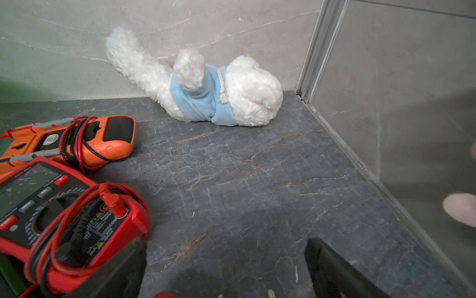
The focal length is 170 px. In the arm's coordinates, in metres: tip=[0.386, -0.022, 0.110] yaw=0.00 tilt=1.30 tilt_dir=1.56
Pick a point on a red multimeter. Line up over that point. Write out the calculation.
Red multimeter: pixel (70, 220)
Going straight down, the gripper lands at: (226, 286)
Error right in the picture ≈ -0.129 m
Error up in the picture ≈ 0.026 m
Picture right, in the arm's axes = (cos(yaw), sin(yaw)) = (cos(0.00), sin(0.00)) = (1.000, 0.000)
Picture up, in the arm's axes = (-sin(yaw), cos(yaw)) = (0.000, 1.000)
Move = error right × picture right + error up × picture up = -0.129 × (1.000, 0.000) + 0.026 × (0.000, 1.000) = (-0.129, 0.026) m
New position = tip + move = (0.386, -0.022) + (-0.129, 0.026) = (0.257, 0.004) m
Distance to move = √((-0.129)² + 0.026²) = 0.132 m
Lined up before moving (within 0.02 m)? 0.132 ≥ 0.02, so no
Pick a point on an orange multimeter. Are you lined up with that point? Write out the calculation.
Orange multimeter: pixel (83, 142)
Going straight down, the gripper lands at: (226, 286)
Error right in the picture ≈ -0.199 m
Error up in the picture ≈ 0.137 m
Picture right, in the arm's axes = (cos(yaw), sin(yaw)) = (cos(0.00), sin(0.00)) = (1.000, 0.000)
Picture up, in the arm's axes = (-sin(yaw), cos(yaw)) = (0.000, 1.000)
Move = error right × picture right + error up × picture up = -0.199 × (1.000, 0.000) + 0.137 × (0.000, 1.000) = (-0.199, 0.137) m
New position = tip + move = (0.386, -0.022) + (-0.199, 0.137) = (0.187, 0.115) m
Distance to move = √((-0.199)² + 0.137²) = 0.242 m
Lined up (within 0.02 m)? 0.242 ≥ 0.02, so no
